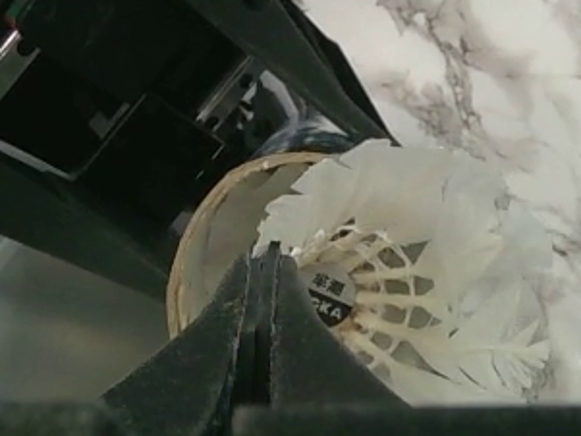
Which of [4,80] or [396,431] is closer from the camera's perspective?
[396,431]

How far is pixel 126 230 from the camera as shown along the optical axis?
0.232 metres

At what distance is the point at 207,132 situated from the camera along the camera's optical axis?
0.271 m

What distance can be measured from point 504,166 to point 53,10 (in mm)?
331

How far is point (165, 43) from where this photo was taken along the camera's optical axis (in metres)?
0.237

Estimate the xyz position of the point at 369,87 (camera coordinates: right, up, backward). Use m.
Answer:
(0.061, 0.100, -0.575)

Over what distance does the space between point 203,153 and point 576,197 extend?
0.250 m

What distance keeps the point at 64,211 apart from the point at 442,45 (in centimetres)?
37.8

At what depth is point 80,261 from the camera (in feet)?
0.747

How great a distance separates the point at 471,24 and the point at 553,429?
520 mm

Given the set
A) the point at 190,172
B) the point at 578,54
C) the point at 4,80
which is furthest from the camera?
the point at 578,54

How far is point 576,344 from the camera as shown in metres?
0.409

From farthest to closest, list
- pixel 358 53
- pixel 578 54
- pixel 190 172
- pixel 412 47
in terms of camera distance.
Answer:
pixel 358 53 > pixel 412 47 > pixel 578 54 > pixel 190 172

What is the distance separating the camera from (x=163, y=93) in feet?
0.832

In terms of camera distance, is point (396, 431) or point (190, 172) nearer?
point (396, 431)

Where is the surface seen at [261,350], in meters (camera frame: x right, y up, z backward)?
(-0.004, -0.017, -0.097)

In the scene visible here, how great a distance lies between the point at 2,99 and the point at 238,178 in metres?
0.086

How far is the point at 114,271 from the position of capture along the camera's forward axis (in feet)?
0.752

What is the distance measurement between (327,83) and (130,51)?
6.2 centimetres

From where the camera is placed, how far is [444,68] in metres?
0.527

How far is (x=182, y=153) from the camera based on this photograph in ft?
0.884

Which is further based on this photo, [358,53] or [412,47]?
[358,53]

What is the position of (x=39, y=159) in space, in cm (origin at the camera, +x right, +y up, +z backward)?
(-8.2, 1.9, -24.8)
